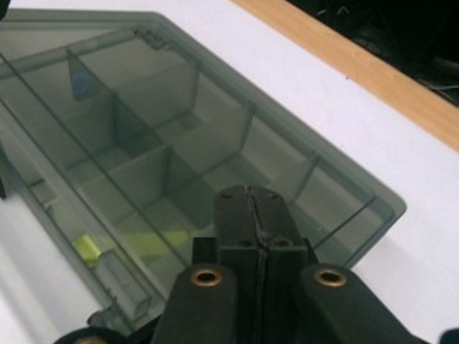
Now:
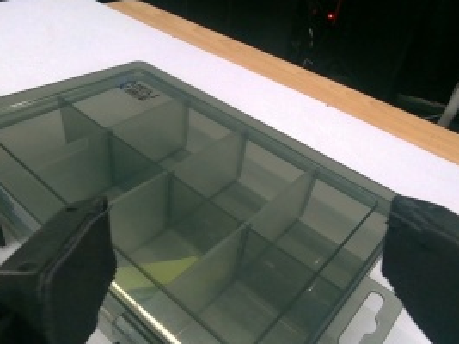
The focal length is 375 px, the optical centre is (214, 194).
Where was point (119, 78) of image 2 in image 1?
[131, 28]
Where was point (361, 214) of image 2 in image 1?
[356, 206]
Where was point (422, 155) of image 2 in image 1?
[434, 144]
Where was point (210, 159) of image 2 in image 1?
[213, 132]
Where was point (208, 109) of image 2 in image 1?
[219, 77]
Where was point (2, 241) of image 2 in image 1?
[2, 193]
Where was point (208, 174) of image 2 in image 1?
[210, 147]
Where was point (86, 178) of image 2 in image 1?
[89, 137]
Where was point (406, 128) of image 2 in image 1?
[426, 109]
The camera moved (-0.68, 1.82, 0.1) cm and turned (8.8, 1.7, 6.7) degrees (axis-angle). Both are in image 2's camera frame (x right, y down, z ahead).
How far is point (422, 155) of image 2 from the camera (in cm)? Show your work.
Same point in image 1: (434, 144)
Lens distortion: small
Without the rotation = (434, 144) rotated by (-8.8, -1.7, -6.7) degrees = (413, 178)
Parallax in y = 178 - 155 = 23 px
Pixels from centre = 178 - 194 = -16 px
Depth = (focal length * move down - pixels from centre * move ahead) / parallax = (375 * 1.82 - (-16) * 0.1) / 23 = (682.5 - (-1.6)) / 23 = 684.1 / 23 = 29.7 cm
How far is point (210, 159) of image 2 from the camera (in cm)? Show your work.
Same point in image 1: (213, 132)
Lens distortion: small
Without the rotation = (213, 132) rotated by (-8.8, -1.7, -6.7) degrees = (198, 191)
Parallax in y = 191 - 159 = 32 px
Pixels from centre = 191 - 194 = -3 px
Depth = (focal length * move down - pixels from centre * move ahead) / parallax = (375 * 1.82 - (-3) * 0.1) / 32 = (682.5 - (-0.3)) / 32 = 682.8 / 32 = 21.3 cm
